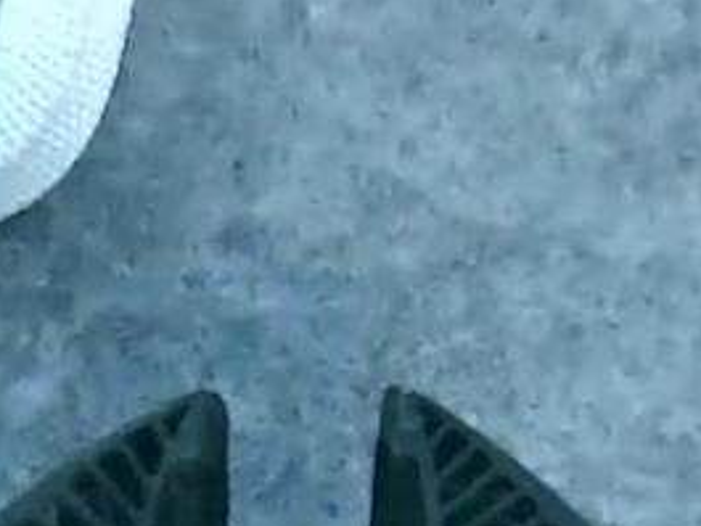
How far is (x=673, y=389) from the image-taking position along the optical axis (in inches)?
5.37

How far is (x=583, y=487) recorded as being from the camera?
0.136 m

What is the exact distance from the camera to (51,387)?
0.141m

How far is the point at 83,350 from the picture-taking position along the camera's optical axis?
14.1 cm

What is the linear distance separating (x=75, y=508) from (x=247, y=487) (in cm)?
3.4

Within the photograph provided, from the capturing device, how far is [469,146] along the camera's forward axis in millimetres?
140

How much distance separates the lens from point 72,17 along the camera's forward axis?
0.114m

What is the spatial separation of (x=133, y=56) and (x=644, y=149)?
6.2 centimetres

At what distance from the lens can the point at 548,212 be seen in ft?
0.456

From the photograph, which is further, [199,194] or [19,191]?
[199,194]

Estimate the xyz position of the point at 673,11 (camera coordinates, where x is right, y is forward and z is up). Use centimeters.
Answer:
(3.8, 14.0, 3.0)

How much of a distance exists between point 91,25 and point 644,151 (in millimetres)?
65

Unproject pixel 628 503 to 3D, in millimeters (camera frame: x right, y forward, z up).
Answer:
(31, 136, -27)

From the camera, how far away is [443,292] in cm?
13.9

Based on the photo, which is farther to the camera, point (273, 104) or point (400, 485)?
point (273, 104)

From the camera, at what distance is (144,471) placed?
11.4 cm

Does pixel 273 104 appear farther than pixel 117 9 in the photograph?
Yes

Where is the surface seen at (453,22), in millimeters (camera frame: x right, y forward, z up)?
(12, 142, 29)

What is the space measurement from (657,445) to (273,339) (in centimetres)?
4.5

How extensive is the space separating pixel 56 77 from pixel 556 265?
6.0cm
